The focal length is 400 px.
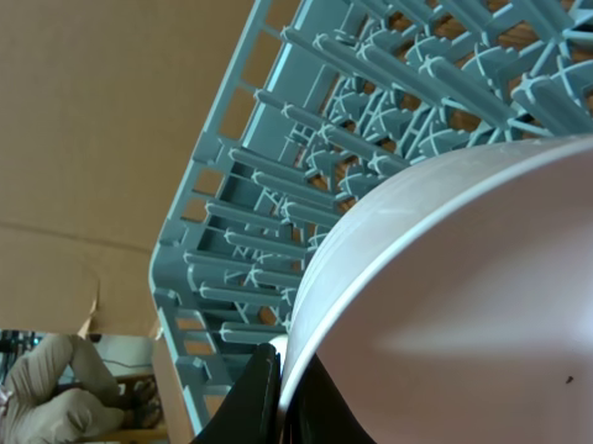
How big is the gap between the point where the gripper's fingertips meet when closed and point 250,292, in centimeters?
28.1

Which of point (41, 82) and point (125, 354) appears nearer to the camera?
point (41, 82)

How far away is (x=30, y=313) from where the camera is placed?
0.490 m

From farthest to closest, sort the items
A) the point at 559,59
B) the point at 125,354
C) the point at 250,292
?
the point at 125,354, the point at 250,292, the point at 559,59

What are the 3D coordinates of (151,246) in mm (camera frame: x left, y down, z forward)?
(192, 32, 526)

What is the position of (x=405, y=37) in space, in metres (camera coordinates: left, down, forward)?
(-0.085, -0.144, 0.313)

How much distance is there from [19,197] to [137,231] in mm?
134

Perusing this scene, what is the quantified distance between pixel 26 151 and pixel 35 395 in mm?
1468

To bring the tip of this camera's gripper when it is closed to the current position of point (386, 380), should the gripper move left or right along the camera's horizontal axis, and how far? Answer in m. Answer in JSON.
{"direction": "right", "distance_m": 0.034}

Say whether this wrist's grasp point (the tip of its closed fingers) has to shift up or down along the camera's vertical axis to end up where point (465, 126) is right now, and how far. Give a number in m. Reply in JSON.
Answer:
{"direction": "up", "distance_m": 0.098}

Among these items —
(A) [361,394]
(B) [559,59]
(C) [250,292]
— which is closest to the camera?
(A) [361,394]

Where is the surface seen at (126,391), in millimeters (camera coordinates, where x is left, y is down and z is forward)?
(759, 759, 1762)

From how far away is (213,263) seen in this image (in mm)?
405

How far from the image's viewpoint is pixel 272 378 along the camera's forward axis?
0.077m

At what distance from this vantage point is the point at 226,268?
410 millimetres

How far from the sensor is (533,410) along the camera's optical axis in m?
0.147

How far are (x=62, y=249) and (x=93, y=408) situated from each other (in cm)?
119.2

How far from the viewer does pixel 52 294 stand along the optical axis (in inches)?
19.39

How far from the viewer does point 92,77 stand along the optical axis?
406 mm

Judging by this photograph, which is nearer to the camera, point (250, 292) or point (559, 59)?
point (559, 59)

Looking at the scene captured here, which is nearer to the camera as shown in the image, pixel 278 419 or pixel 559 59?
pixel 278 419

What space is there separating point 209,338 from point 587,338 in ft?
0.946

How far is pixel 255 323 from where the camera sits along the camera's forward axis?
0.384 meters

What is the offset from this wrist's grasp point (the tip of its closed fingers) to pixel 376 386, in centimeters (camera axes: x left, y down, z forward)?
(-3.0, 2.1, 3.9)

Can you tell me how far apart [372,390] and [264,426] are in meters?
0.083

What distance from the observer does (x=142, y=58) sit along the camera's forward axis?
16.53 inches

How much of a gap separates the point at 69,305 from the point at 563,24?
1.868 ft
